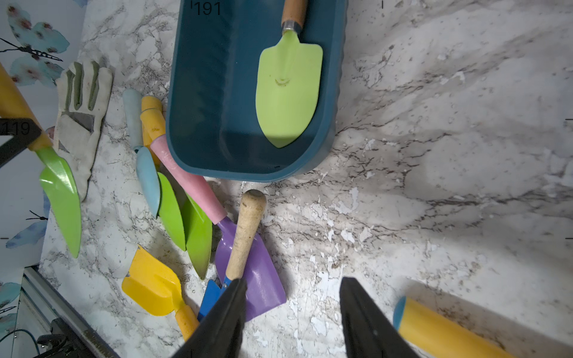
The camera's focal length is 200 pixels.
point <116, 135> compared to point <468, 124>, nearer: Point <468, 124>
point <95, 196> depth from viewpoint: 370 millimeters
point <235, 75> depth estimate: 242 millimeters
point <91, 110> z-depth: 379 millimeters
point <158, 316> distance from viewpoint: 276 millimeters
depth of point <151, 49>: 332 millimeters
